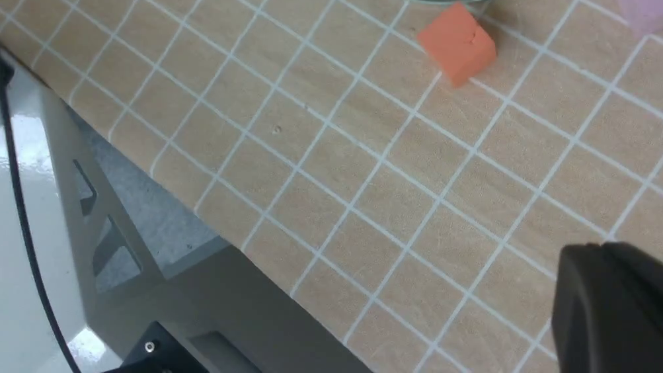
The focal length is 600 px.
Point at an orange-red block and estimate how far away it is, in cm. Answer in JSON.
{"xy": [456, 44], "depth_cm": 38.4}
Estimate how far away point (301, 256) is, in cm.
42.8
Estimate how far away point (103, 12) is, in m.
0.507
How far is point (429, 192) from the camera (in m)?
0.410
